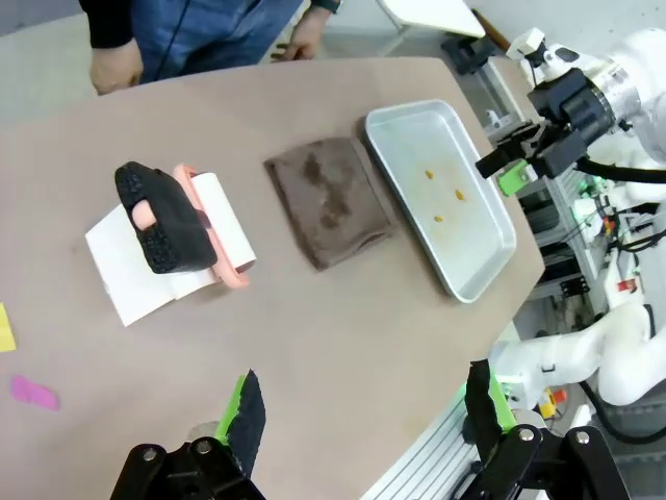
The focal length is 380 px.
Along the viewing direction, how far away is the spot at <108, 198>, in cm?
35.2
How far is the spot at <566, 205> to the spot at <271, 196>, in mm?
1610
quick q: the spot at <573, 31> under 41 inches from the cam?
nope
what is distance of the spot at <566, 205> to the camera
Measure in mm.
1549
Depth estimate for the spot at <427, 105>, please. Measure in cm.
69.0
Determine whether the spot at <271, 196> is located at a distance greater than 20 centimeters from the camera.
yep
